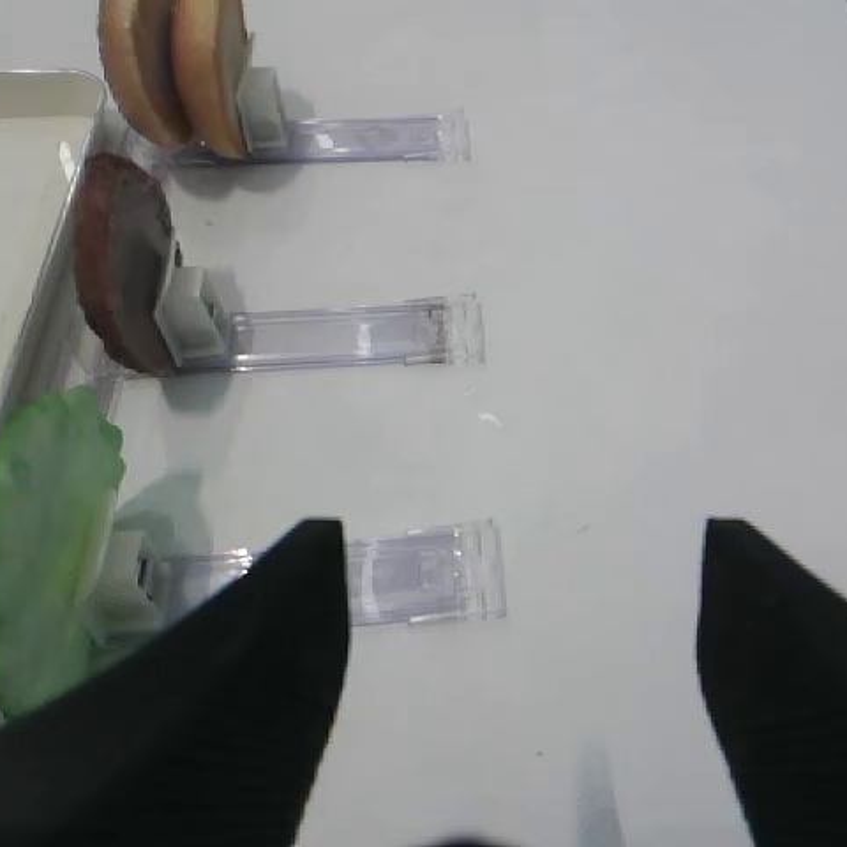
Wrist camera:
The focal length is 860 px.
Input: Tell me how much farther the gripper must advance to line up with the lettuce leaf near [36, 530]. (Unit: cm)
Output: 12 centimetres
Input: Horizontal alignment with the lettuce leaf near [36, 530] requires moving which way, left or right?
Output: left
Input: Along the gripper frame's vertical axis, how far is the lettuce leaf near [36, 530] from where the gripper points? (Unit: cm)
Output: down by 6 centimetres
